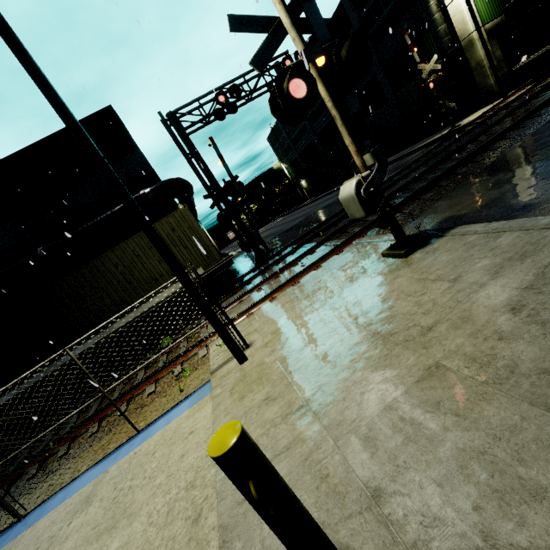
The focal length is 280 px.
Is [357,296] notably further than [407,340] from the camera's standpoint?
Yes

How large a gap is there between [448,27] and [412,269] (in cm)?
2607

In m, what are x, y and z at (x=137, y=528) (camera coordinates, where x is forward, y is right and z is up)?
(3.12, -1.57, -2.87)

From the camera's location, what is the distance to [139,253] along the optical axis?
35.3ft

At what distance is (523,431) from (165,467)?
4092mm

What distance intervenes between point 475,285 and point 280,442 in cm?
292

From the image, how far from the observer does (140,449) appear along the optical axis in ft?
15.3

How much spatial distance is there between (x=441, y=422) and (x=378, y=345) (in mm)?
1280

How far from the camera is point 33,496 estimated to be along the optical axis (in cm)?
556

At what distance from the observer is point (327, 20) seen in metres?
4.95

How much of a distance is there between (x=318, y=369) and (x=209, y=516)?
1917 mm

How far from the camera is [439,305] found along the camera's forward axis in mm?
3398

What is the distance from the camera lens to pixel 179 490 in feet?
10.8

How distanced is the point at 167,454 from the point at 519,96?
22165 mm

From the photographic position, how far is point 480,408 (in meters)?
2.07

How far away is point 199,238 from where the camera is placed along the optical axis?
1130 centimetres

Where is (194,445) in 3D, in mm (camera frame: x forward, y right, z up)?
(3895, -1138, -2416)

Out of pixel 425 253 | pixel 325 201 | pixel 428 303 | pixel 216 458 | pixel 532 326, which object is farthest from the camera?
pixel 325 201

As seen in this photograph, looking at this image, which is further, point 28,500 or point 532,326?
point 28,500

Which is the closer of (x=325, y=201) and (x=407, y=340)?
(x=407, y=340)

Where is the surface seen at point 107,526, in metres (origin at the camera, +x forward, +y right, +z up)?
(3.43, -2.08, -3.13)

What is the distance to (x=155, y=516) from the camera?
10.3 ft

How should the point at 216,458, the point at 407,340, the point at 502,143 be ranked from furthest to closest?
the point at 502,143
the point at 407,340
the point at 216,458
